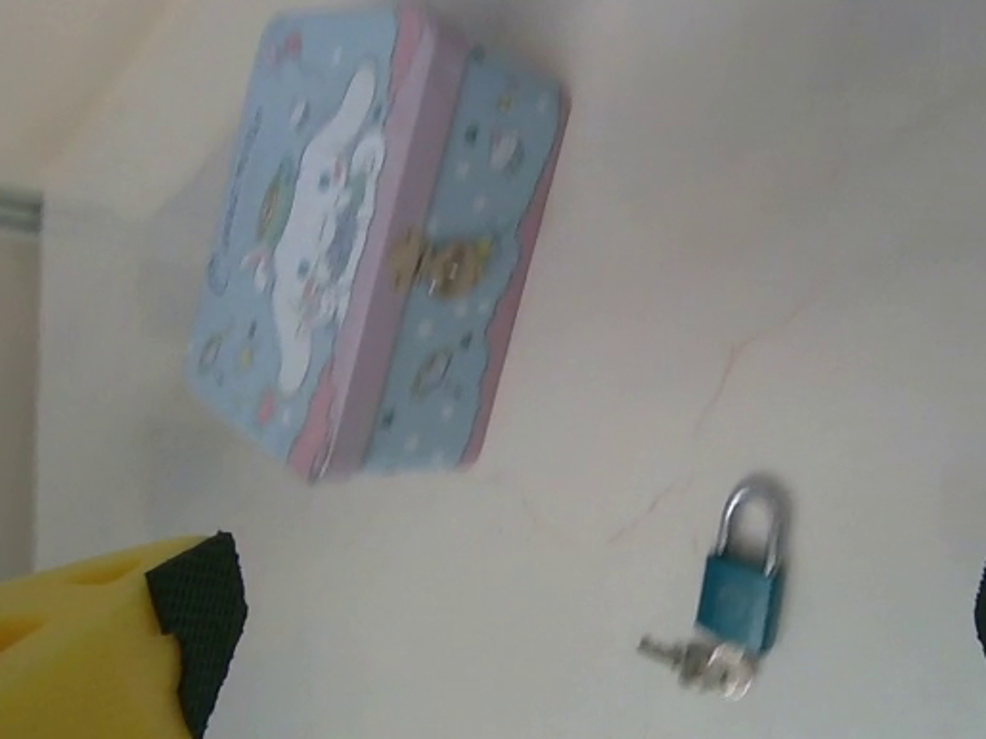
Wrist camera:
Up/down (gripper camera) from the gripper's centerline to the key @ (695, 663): Down
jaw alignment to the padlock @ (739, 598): Right 41 mm, down 109 mm
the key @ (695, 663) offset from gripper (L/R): Right 29 mm
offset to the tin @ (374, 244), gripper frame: Left 81 mm, down 24 mm, forward 173 mm
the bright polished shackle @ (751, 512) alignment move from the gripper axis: Right 46 mm, down 93 mm
